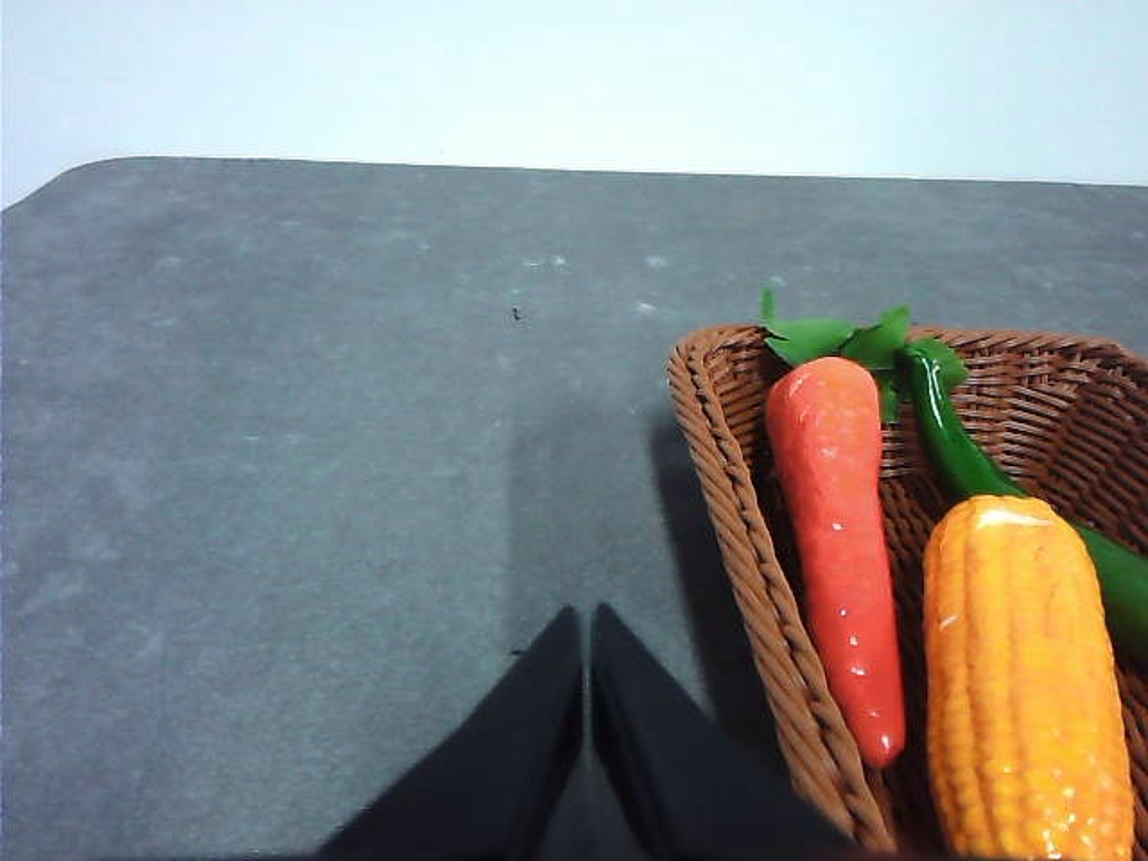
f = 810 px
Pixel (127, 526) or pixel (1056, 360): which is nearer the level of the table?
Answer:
pixel (127, 526)
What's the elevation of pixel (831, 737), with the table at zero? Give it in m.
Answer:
0.066
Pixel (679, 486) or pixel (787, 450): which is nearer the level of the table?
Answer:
pixel (679, 486)
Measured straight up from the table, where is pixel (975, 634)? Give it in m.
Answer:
0.054
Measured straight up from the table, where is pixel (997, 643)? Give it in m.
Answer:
0.057
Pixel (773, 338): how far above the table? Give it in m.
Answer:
0.069
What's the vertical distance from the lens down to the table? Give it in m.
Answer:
0.210
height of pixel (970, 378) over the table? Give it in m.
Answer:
0.049
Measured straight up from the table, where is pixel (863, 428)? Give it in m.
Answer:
0.062
